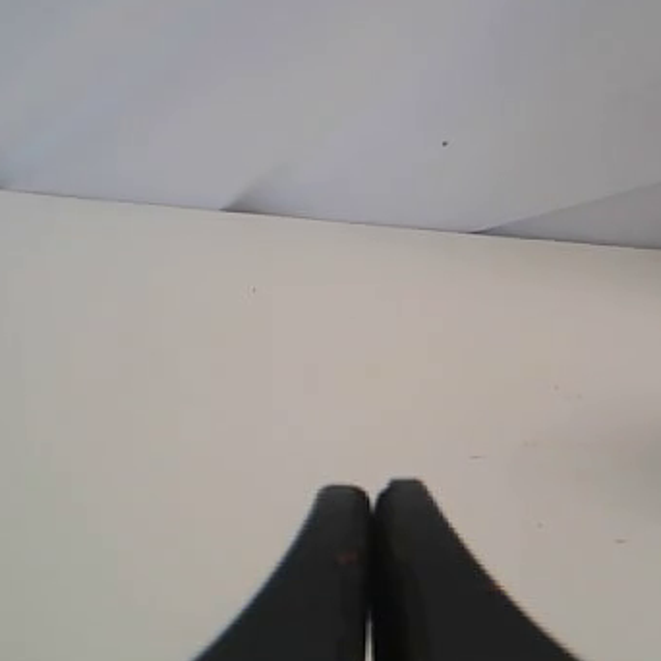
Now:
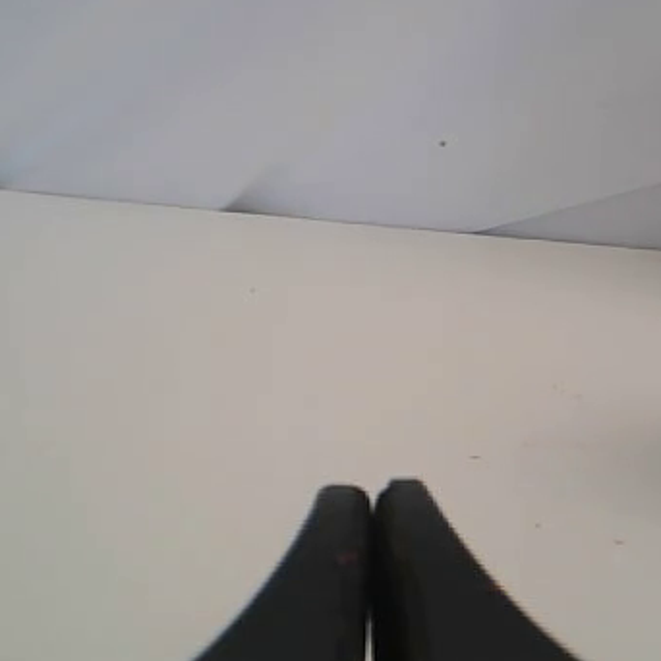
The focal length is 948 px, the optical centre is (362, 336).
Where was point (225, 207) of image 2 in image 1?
[226, 207]
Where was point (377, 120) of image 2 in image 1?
[378, 121]
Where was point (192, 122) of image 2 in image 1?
[193, 123]
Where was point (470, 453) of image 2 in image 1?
[471, 453]
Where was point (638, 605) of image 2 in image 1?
[639, 605]
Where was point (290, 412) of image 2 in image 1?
[291, 412]
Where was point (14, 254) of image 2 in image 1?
[15, 254]
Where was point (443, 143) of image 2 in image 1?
[444, 144]
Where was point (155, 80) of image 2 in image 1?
[156, 80]
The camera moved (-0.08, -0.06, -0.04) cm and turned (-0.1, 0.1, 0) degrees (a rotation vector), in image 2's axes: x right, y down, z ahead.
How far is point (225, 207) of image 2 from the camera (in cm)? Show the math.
Match in image 1: (226, 207)
Lens distortion: small
Corrected for the turn = (226, 207) rotated by (0.1, -0.1, 0) degrees = (224, 205)
Parallax in y = 205 - 207 = -2 px, too small to triangulate
Estimated depth ≈ 66.0 cm
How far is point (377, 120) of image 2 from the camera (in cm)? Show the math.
Match in image 1: (378, 121)
Lens distortion: small
Corrected for the turn = (378, 121) rotated by (0.1, -0.1, 0) degrees = (376, 119)
Parallax in x = 376 - 377 = -1 px, too small to triangulate
Estimated depth ≈ 63.1 cm
